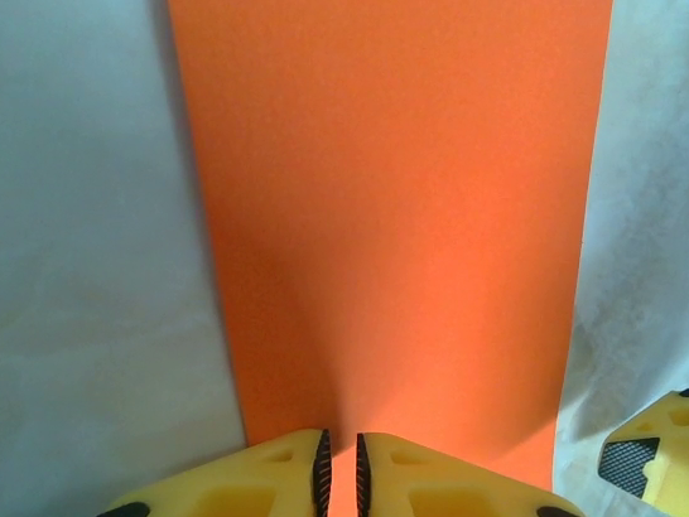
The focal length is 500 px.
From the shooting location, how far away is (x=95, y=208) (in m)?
0.058

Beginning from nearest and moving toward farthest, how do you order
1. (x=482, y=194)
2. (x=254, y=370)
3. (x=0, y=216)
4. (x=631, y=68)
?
(x=0, y=216), (x=254, y=370), (x=482, y=194), (x=631, y=68)

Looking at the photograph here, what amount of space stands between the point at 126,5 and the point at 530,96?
77 millimetres

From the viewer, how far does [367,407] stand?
9.7cm

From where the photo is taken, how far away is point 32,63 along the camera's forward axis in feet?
0.167

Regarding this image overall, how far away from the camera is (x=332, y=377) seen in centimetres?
8.9

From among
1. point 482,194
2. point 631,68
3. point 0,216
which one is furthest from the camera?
point 631,68

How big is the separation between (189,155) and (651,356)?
0.640 feet

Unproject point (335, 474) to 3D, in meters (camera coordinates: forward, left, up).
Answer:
(0.097, 0.002, -0.043)

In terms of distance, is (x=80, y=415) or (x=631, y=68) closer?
(x=80, y=415)

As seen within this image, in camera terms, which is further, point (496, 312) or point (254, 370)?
point (496, 312)

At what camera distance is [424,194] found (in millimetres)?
91

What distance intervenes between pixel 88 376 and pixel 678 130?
0.542ft

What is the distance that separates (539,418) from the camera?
0.145 meters

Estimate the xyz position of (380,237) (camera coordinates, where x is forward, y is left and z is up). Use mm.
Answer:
(87, -6, 4)

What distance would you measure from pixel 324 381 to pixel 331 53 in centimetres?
5.4

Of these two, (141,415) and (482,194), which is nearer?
(141,415)

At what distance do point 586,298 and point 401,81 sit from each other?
0.312 ft

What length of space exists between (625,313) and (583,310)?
0.030 meters

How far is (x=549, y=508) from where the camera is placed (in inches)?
2.47

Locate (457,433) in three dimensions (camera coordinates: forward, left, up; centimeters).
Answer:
(12.1, -2.8, -4.3)

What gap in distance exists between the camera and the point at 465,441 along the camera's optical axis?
124mm

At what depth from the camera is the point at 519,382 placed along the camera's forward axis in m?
0.132
